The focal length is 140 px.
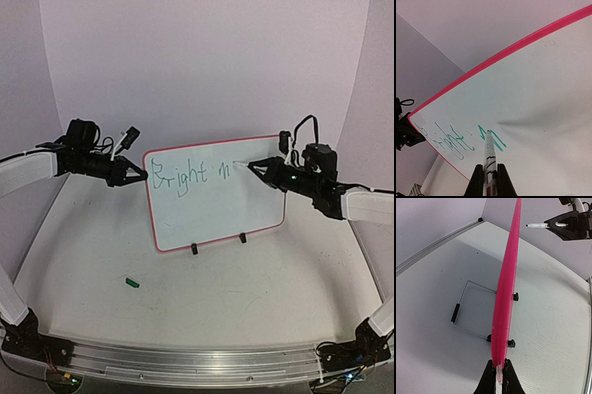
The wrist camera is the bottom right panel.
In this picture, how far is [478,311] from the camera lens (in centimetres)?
39.0

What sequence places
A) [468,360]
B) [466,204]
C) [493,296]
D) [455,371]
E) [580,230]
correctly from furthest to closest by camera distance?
1. [466,204]
2. [493,296]
3. [468,360]
4. [455,371]
5. [580,230]

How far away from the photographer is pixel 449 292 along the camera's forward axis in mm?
398

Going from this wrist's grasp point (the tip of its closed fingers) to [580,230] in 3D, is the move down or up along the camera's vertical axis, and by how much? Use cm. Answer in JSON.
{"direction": "up", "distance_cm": 19.3}

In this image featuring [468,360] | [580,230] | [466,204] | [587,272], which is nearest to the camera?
[580,230]

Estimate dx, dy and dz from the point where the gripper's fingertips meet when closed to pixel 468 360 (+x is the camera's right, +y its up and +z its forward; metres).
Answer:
(-0.066, -0.103, 0.210)

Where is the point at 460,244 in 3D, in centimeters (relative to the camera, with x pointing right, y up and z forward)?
(-14.2, 21.9, 54.9)

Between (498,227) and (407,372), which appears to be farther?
(498,227)

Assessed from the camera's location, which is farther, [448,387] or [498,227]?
[498,227]

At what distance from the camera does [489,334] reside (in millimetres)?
354

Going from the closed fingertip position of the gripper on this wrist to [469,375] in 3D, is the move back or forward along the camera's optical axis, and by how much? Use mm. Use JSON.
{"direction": "forward", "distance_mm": 188}

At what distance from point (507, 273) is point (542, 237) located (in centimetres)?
74.4

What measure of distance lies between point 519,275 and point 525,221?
35.9 cm

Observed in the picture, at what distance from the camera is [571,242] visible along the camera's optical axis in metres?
0.630

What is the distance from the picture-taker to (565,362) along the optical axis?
14.09 inches

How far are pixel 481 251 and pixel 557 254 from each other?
17.58 inches

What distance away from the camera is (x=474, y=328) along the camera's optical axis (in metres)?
0.356

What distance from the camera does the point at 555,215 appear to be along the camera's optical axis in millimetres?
570

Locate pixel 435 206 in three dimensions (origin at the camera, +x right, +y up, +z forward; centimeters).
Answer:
(-22.1, 32.8, 40.9)

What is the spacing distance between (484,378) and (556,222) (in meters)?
0.292

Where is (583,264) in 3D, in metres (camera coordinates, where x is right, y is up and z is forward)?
(0.511, 0.179, 0.671)

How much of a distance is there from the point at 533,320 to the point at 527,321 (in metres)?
0.024

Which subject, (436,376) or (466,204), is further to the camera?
(466,204)

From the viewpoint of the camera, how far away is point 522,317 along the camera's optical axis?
41.8cm

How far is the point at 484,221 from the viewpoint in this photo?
0.760 metres

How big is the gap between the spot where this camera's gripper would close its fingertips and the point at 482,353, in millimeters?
248

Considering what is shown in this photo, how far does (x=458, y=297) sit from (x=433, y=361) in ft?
0.624
